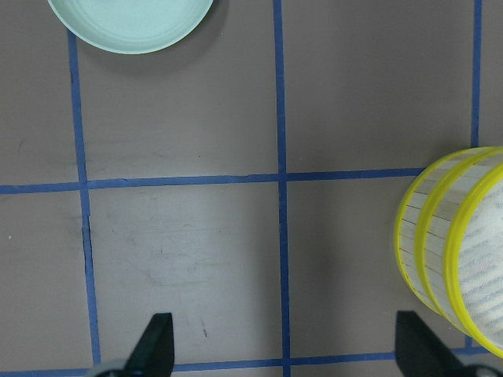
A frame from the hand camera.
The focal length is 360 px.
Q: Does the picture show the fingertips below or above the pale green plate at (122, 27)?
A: below
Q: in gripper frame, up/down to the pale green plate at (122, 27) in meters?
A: up 0.217 m
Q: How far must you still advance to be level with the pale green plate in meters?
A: about 0.284 m
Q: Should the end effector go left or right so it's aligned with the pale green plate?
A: left
